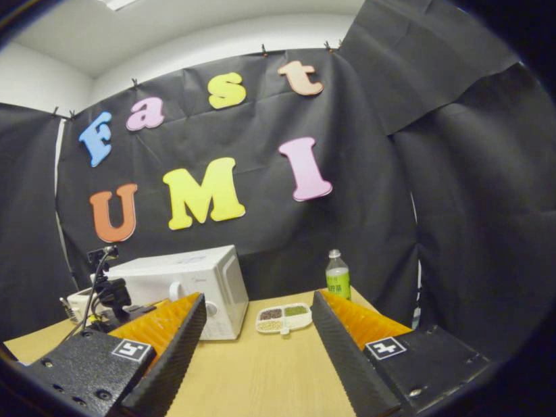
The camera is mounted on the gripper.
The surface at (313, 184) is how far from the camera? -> The surface at (313, 184) sits about 0.796 m away.
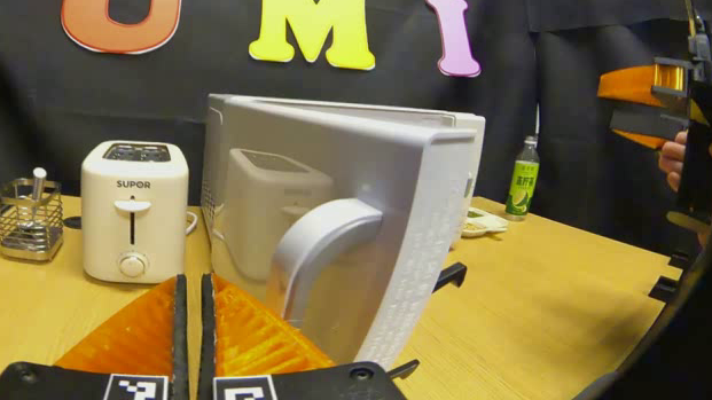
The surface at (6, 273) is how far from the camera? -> The surface at (6, 273) sits about 0.263 m away.
